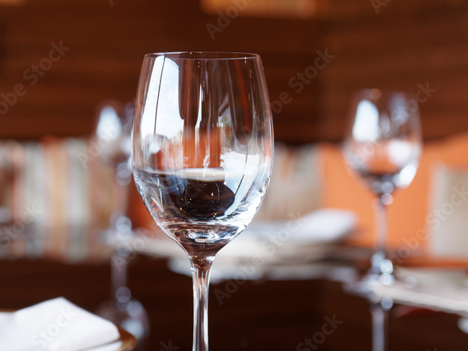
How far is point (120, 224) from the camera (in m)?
2.766
